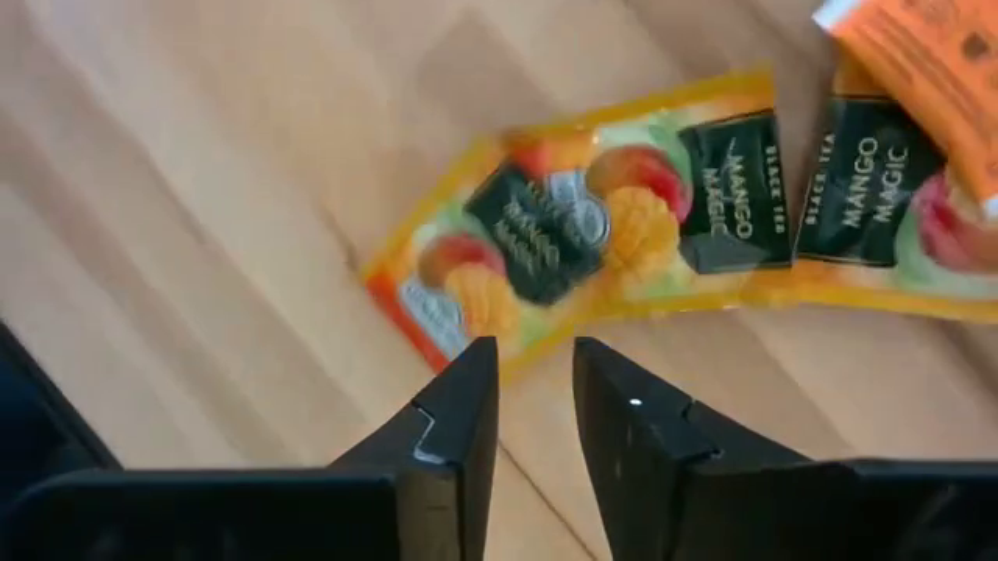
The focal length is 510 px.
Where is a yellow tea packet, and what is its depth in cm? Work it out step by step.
Position in the image: (615, 204)
Edge pixels: (370, 290), (780, 171)
Span in the image = √((780 − 370)² + (290 − 171)²) = 427 px
Real span ≈ 13.5 cm
Distance from the camera = focal length × real span / span in the image = 510 × 13.5 / 427 = 16.1 cm
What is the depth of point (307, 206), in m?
0.19
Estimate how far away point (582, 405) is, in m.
0.10
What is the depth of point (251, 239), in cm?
19.9
